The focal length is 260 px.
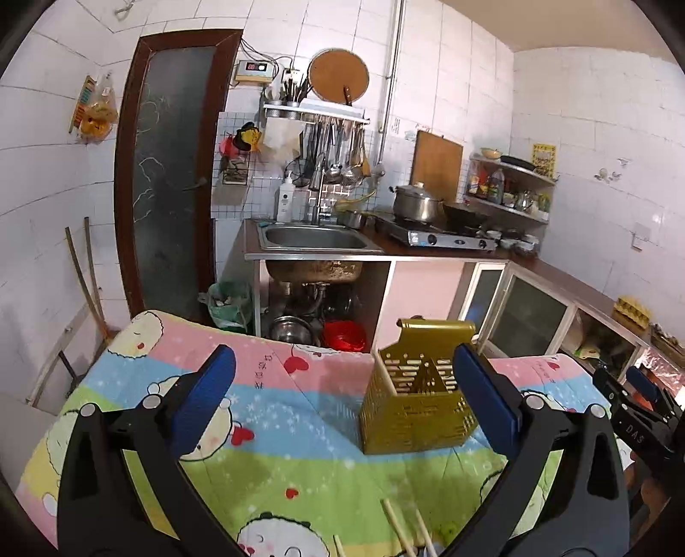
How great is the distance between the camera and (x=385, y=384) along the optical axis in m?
0.254

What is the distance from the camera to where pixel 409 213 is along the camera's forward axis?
1.324 metres

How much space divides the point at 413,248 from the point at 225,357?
4.056ft

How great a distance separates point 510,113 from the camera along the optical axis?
1.739m

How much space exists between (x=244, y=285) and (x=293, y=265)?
1.552 feet

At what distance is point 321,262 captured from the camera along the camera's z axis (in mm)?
1102

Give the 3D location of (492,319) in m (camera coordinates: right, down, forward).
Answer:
(1.025, 0.319, 1.577)

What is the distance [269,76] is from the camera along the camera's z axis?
42.42 inches

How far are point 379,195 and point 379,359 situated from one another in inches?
56.44

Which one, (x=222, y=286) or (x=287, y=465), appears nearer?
(x=287, y=465)

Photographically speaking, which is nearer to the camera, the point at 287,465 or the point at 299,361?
the point at 287,465

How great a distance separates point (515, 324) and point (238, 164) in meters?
1.851

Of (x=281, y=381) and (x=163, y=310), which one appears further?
(x=163, y=310)

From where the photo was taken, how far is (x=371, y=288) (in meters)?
1.295

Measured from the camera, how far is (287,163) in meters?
1.337

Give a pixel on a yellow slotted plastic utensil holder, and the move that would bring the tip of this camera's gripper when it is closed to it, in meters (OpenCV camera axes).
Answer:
[418,407], offset (0.080, 0.108, 0.116)

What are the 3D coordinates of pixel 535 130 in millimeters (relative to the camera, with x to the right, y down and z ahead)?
(1661, -1223, 1568)

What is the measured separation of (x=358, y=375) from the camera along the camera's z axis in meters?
0.417

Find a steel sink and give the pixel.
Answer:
(315,238)
